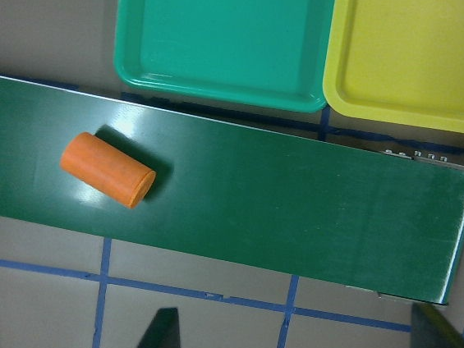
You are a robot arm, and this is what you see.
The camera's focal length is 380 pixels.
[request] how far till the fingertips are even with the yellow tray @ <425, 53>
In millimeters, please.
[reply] About 310 millimeters.
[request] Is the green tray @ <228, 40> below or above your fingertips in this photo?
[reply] Above.
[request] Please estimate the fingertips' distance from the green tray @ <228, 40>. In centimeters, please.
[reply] About 36.9 centimeters.
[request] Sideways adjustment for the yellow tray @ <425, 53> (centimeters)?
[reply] 18.0 centimeters right.
